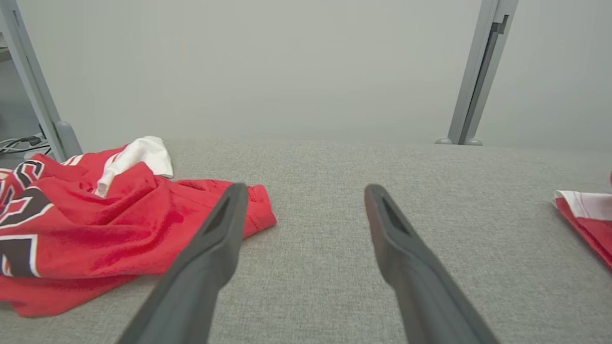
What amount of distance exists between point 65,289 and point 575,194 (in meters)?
0.396

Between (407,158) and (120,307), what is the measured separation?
12.22 inches

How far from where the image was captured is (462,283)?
20.3cm

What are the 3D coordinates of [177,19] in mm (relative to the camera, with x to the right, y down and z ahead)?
(-261, -311, 623)

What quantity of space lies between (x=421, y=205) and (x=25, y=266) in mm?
293

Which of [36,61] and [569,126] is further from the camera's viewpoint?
[36,61]

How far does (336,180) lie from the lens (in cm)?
32.0

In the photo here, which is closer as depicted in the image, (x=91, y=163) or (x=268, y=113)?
(x=91, y=163)

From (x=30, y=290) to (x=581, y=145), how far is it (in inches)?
36.98

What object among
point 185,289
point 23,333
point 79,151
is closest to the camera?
point 185,289

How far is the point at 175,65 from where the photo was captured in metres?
0.675

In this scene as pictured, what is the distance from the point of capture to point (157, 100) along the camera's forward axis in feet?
2.381

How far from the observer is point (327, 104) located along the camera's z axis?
68.0 cm

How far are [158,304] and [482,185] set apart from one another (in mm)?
321

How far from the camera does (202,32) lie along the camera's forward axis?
0.633 m

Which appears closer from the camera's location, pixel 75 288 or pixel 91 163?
pixel 75 288

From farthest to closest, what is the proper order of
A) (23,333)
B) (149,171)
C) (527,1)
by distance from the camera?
(527,1), (149,171), (23,333)

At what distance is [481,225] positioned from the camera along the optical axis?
0.819ft

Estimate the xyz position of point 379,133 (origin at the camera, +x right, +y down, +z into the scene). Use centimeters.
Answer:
(17.1, -8.7, 70.3)

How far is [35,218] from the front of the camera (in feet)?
0.638

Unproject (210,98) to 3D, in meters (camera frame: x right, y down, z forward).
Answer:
(-0.217, -0.168, 0.707)

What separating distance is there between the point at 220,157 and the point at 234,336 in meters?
0.238

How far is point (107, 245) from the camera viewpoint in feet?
0.685
